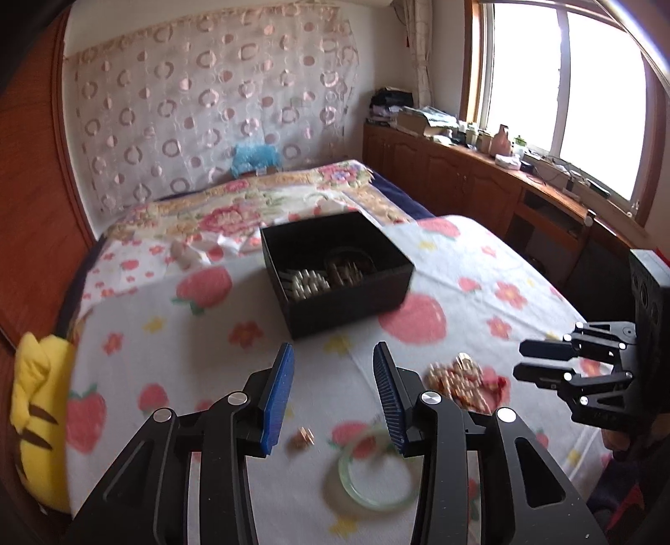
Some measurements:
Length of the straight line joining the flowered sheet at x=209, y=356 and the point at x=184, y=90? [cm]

They're about 197.8 cm apart.

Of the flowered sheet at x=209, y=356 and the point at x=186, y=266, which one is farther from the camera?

That would be the point at x=186, y=266.

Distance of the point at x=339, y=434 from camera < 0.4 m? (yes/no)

yes

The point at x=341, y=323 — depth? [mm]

The camera is 249 mm from the point at x=341, y=323.

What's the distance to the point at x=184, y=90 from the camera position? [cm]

Estimated at 118.8 cm.

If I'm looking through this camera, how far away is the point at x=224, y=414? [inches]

Looks like 2.5 in.

